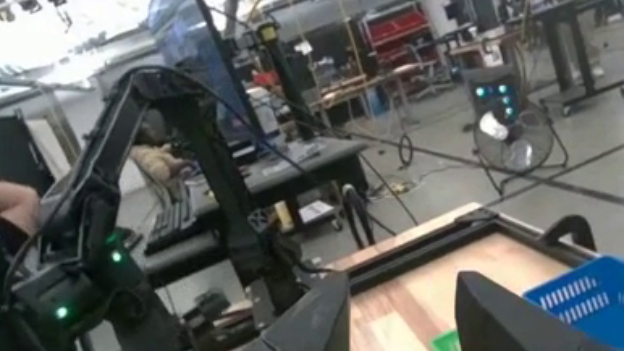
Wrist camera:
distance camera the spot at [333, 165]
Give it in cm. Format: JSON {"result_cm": 133.7}
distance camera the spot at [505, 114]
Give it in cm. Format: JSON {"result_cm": 362.5}
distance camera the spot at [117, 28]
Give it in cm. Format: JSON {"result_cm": 405.4}
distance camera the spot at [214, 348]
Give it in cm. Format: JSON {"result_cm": 80.8}
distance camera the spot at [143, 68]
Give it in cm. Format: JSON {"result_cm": 68.6}
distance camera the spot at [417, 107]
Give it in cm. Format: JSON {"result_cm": 463.9}
